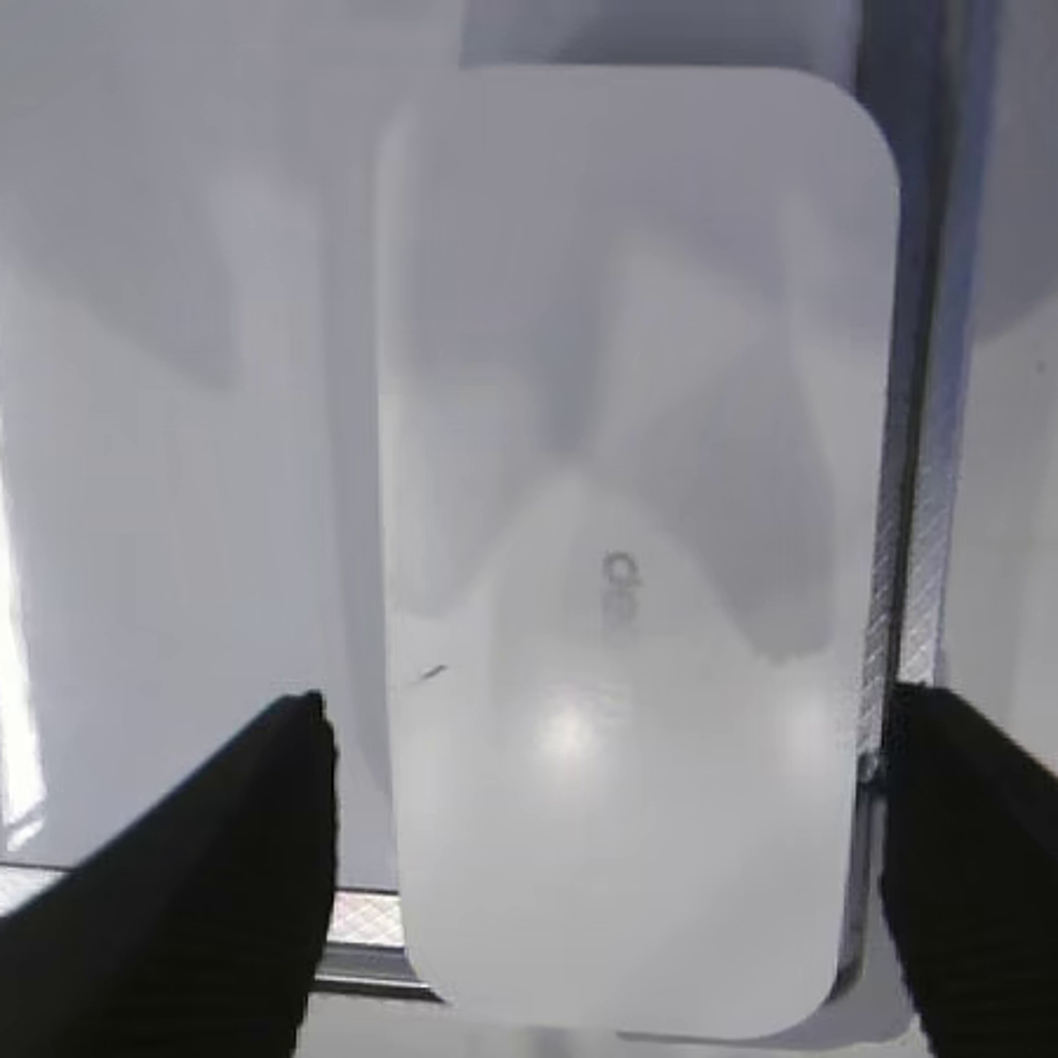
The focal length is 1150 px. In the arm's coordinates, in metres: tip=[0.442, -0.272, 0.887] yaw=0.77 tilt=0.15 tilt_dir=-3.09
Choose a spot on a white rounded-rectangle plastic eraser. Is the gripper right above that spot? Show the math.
White rounded-rectangle plastic eraser: pixel (638, 264)
Spot straight below the gripper: (621, 658)
Error right in the image: about 0.001 m
Error up in the image: about 0.049 m
Image right, in the arm's axes = (cos(yaw), sin(yaw)) = (cos(0.77), sin(0.77)) = (0.718, 0.696)
Image up, in the arm's axes = (-sin(yaw), cos(yaw)) = (-0.696, 0.718)
Move = error right * image right + error up * image up = 0.001 * (0.718, 0.696) + 0.049 * (-0.696, 0.718) = (-0.033, 0.036) m
New position = tip + move = (0.442, -0.272) + (-0.033, 0.036) = (0.409, -0.236) m
Distance to move = sqrt((-0.033)^2 + 0.036^2) = 0.049 m
Lined up (within 0.02 m)? 0.049 >= 0.02, so no
